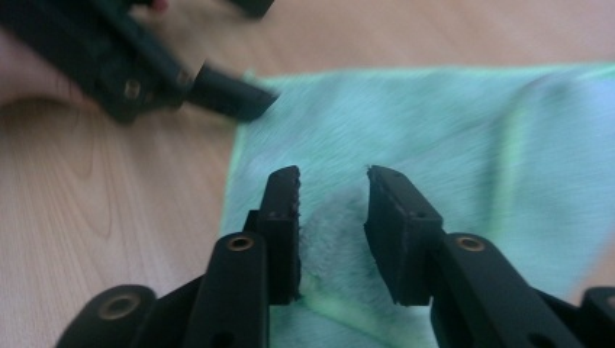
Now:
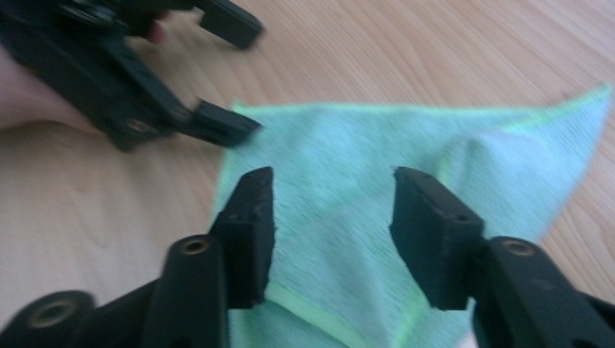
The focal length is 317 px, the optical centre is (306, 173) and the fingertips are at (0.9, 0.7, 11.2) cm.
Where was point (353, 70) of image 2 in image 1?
[379, 32]
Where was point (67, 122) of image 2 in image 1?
[58, 95]
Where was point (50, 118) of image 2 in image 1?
[39, 92]
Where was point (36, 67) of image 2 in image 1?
[16, 23]
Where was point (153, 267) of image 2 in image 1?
[158, 259]
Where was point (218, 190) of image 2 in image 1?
[230, 171]
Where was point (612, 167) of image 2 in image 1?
out of view
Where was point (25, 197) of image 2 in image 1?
[22, 185]
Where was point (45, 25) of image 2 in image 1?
out of view
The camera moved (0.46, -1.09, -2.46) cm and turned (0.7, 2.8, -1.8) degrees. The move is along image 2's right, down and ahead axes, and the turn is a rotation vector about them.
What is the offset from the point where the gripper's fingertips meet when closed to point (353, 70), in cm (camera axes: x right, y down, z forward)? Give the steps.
Same point in image 1: (379, 32)
Lens distortion: small
Without the rotation = (379, 32) rotated by (-0.7, -2.8, 1.8) degrees = (367, 40)
Shift in y = 40 − 70 = -30 px
Pixels from centre = 40 − 173 = -133 px
Depth = (focal length × move down − pixels from centre × move ahead) ÷ shift = (317 × (-1.09) − (-133) × (-2.46)) ÷ (-30) = (-345.53 − 327.18) ÷ (-30) = -672.71 ÷ (-30) = 22.4 cm
Right of the camera = (x − centre x) × depth ÷ focal length = (353 − 306) × 22.4 ÷ 317 = 3.3 cm
Down from the camera = (y − centre y) × depth ÷ focal length = (70 − 173) × 22.4 ÷ 317 = -7.3 cm
From the fingertips = (right, down, depth) − fingertips = (3.3, -7.3, 22.4) − (0.9, 0.7, 11.2) = (2.4, -8.0, 11.2) cm
Between the fingers? no
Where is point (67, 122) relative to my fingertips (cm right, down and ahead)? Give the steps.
Same point in image 1: (58, 95)
Lens distortion: small
Without the rotation = (58, 95) rotated by (-0.7, -2.8, 1.8) degrees = (36, 88)
Shift in y = 88 − 122 = -34 px
Pixels from centre = 88 − 173 = -85 px
Depth = (focal length × move down − pixels from centre × move ahead) ÷ shift = (317 × (-1.09) − (-85) × (-2.46)) ÷ (-34) = (-345.53 − 209.1) ÷ (-34) = -554.63 ÷ (-34) = 16.3 cm
Right of the camera ≈ -12.5 cm
Down from the camera ≈ -2.7 cm
From the fingertips = (right, down, depth) − fingertips = (-12.5, -2.7, 16.3) − (0.9, 0.7, 11.2) = (-13.4, -3.4, 5.1) cm
Between the fingers? no
